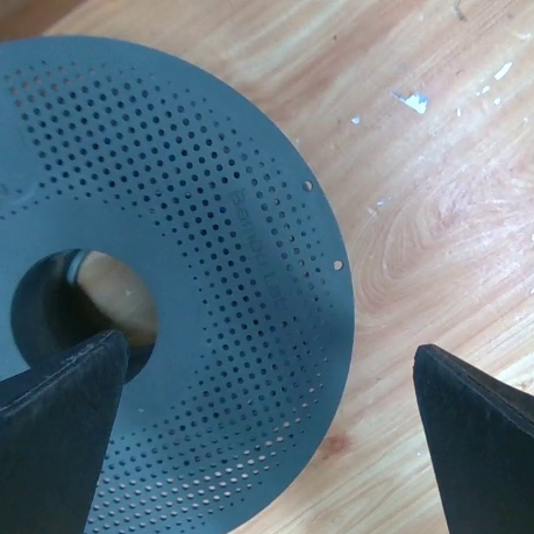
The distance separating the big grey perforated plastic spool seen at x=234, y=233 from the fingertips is 48 millimetres.
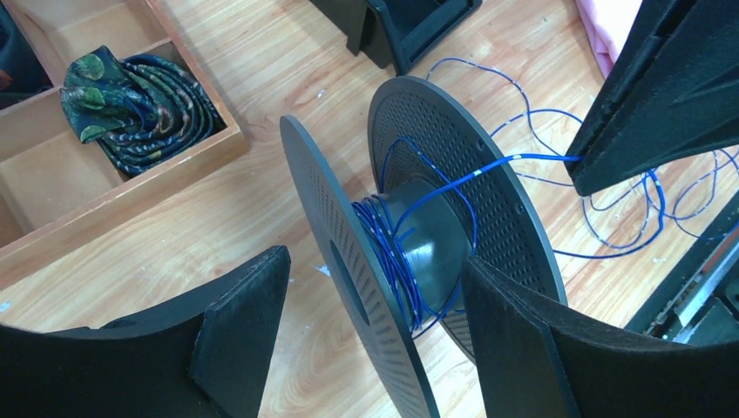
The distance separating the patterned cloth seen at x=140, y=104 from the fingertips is 213 millimetres.
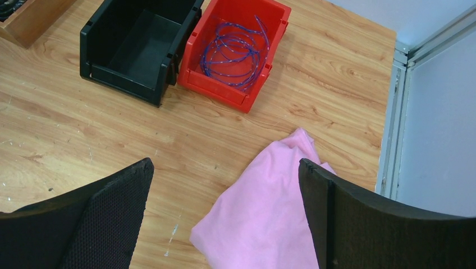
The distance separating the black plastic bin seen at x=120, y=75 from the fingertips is 263 millimetres.
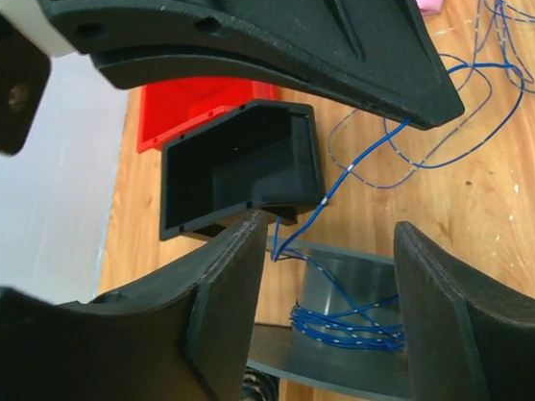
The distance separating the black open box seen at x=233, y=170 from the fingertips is 398 millimetres.
